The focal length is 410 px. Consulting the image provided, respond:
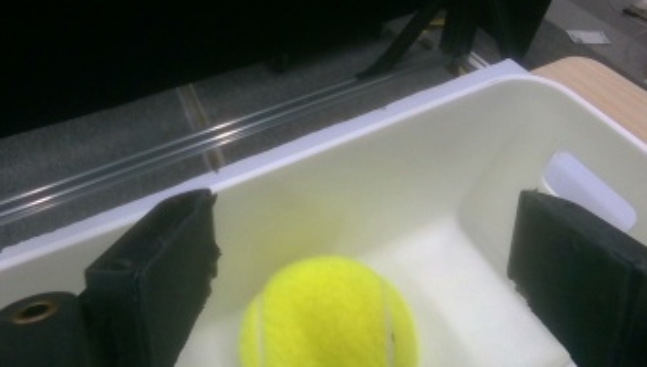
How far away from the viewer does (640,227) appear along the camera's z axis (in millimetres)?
150

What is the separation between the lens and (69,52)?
0.908m

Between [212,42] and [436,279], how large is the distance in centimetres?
99.5

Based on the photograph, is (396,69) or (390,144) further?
(396,69)

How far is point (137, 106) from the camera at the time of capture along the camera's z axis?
127.6 cm

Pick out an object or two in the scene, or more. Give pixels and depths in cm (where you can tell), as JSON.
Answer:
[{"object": "white plastic bin", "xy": [381, 114]}, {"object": "yellow tennis ball", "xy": [330, 330], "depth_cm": 14.2}]

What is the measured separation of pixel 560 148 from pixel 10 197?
1.274 meters

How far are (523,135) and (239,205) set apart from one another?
0.129m

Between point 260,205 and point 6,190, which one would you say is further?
point 6,190

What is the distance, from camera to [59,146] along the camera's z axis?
1.176 meters

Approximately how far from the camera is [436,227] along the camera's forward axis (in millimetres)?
227

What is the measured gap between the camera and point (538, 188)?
187 mm

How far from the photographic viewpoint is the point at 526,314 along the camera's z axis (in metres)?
0.200

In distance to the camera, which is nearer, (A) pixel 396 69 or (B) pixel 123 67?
(B) pixel 123 67

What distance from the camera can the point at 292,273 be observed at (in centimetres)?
15.6

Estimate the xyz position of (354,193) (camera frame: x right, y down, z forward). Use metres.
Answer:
(0.013, 0.004, 0.170)

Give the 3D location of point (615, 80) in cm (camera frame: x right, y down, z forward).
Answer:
(25.5, -9.0, 35.4)
